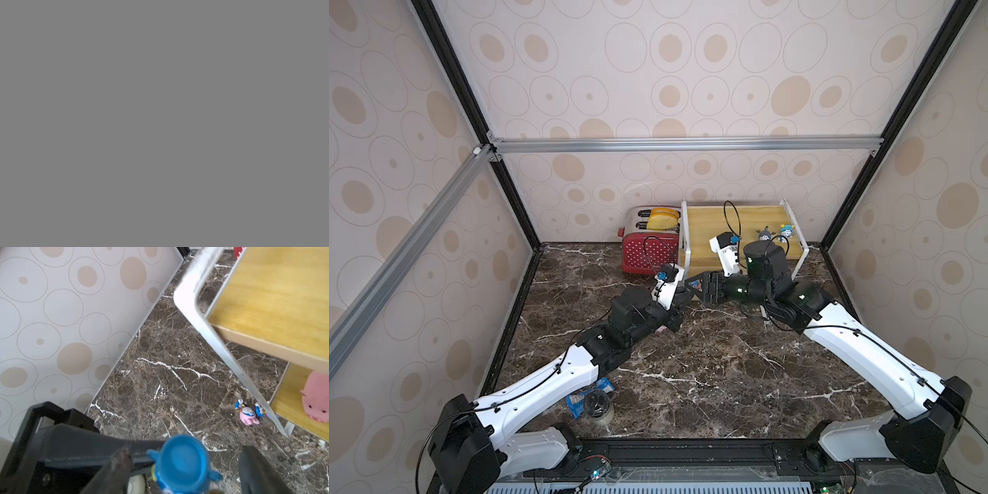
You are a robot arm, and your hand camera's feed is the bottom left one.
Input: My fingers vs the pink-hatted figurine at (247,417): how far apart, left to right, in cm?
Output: 11 cm to the right.
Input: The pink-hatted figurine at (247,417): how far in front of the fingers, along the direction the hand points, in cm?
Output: 21 cm.
